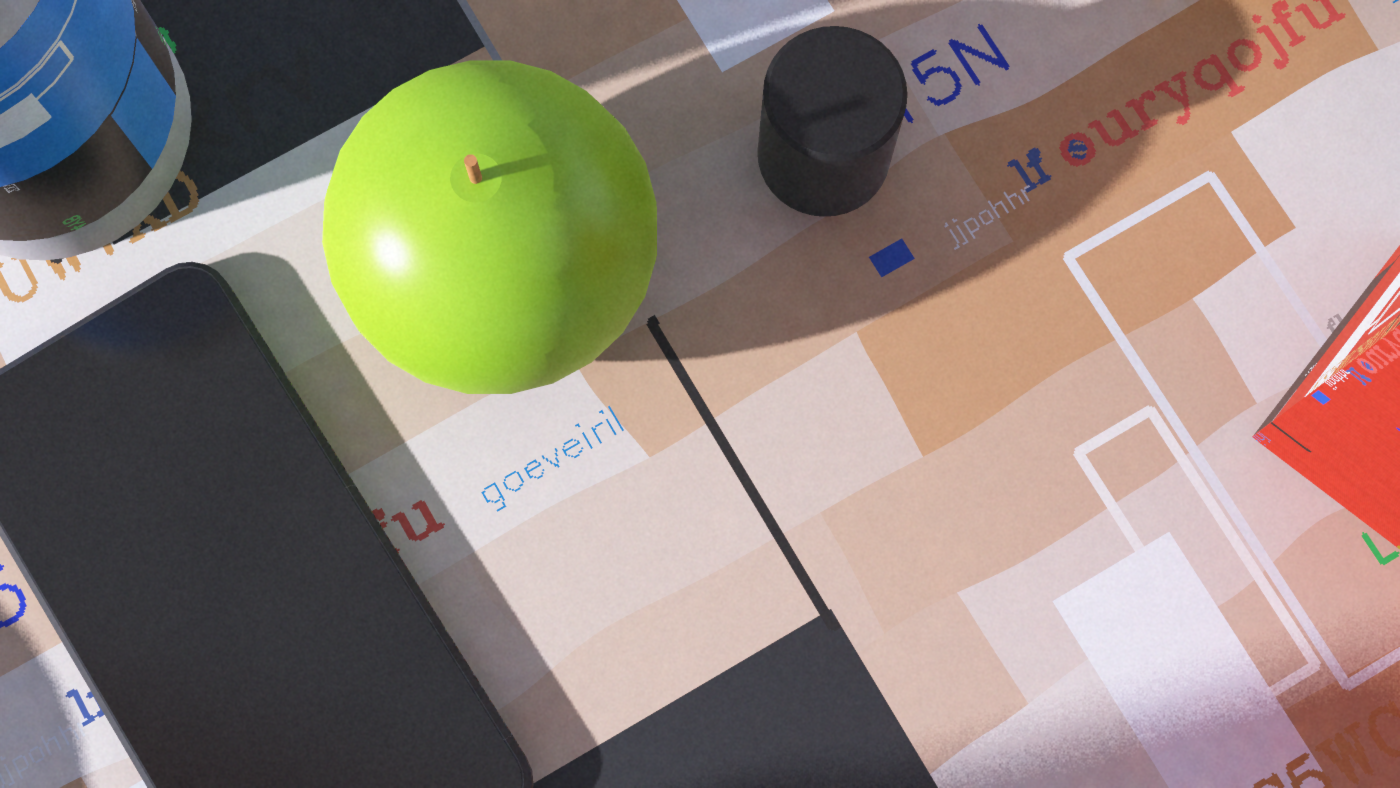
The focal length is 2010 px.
How far from the camera would you say the cylinder at (830,120) is?
Estimated at 43 centimeters.

Depth reading at the surface at (169,776)?
It's about 43 centimeters away.

Estimate depth: the surface at (629,233).
I'd estimate 41 centimeters.

